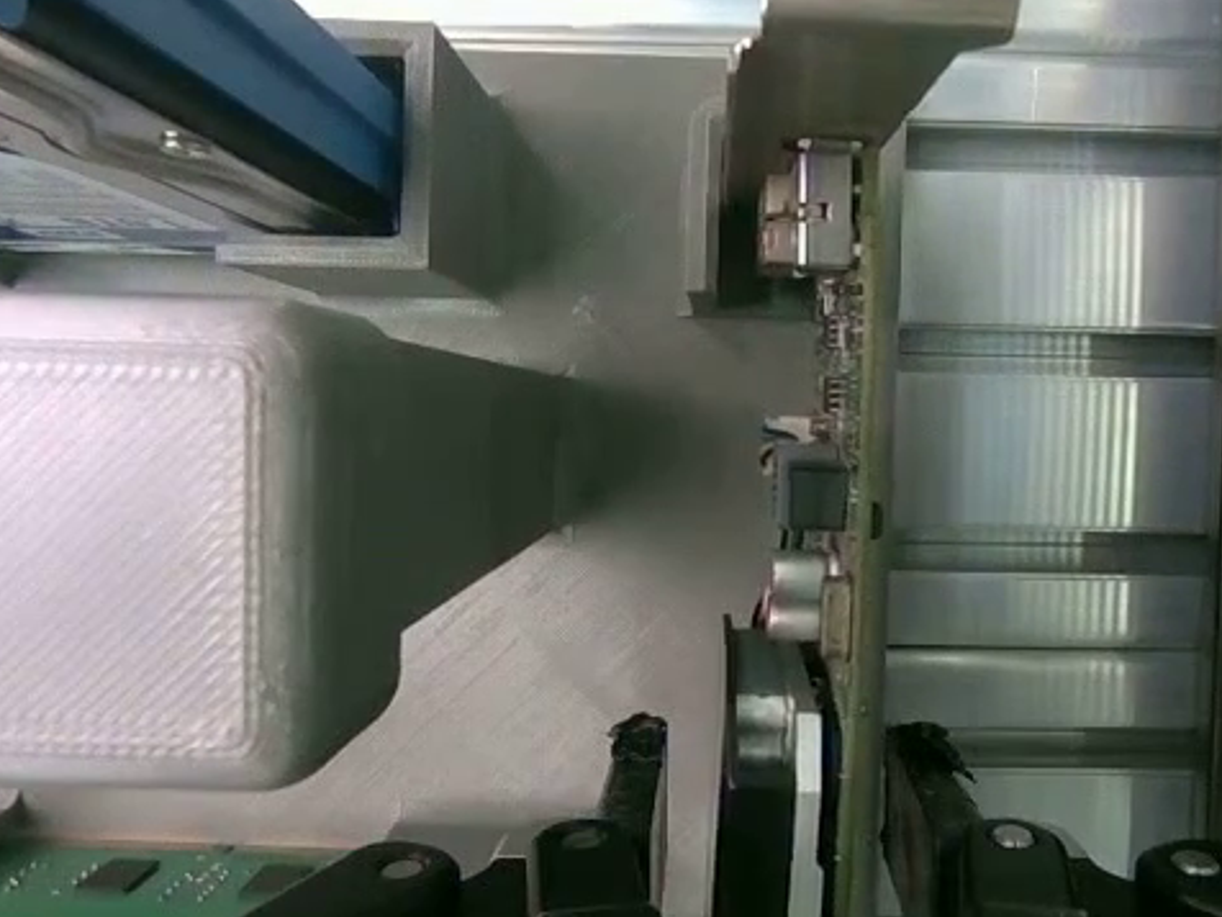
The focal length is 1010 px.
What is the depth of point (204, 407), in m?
0.055
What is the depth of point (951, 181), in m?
0.199
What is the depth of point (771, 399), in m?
0.195
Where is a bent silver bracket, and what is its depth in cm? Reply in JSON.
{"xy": [871, 14], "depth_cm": 7.4}
